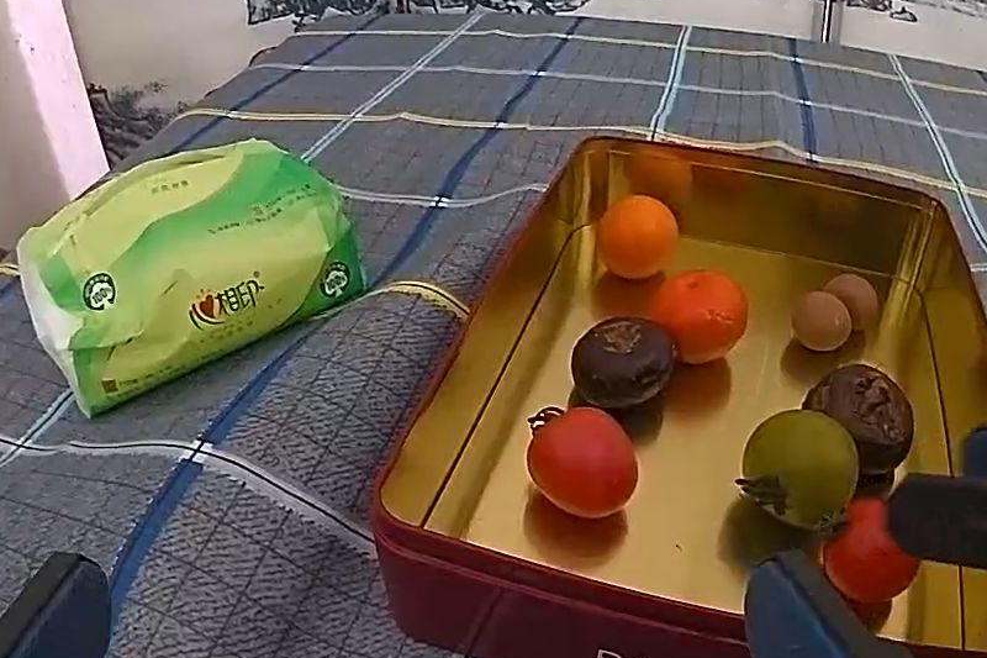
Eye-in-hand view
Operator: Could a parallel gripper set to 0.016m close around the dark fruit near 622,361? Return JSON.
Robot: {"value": false}
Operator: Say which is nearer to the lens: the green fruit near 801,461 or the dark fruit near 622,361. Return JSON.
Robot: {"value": "green fruit"}
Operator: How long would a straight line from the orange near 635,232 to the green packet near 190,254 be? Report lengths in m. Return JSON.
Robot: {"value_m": 0.184}
